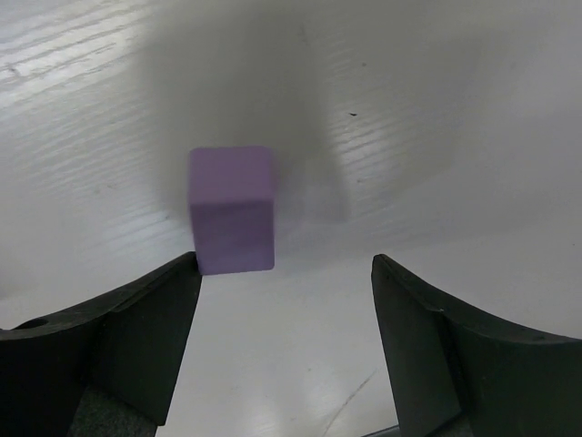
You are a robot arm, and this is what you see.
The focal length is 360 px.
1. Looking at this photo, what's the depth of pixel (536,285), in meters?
Pixel (536,285) sits about 0.21 meters away.
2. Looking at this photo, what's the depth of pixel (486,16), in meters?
Pixel (486,16) sits about 0.12 meters away.
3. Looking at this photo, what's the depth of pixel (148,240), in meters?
Pixel (148,240) sits about 0.15 meters away.
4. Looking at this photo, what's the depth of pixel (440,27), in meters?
Pixel (440,27) sits about 0.12 meters away.
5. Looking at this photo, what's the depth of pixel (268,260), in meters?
Pixel (268,260) sits about 0.14 meters away.
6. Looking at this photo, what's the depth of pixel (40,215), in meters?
Pixel (40,215) sits about 0.14 meters away.
